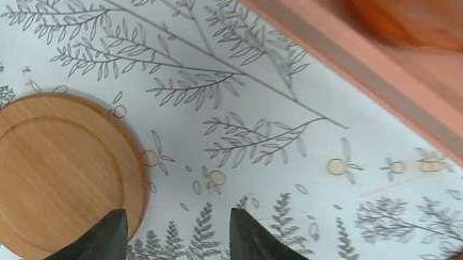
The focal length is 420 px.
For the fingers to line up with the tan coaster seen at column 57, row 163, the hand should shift 5.9 centimeters left.
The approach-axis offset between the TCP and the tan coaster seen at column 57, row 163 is 4.9 centimeters.
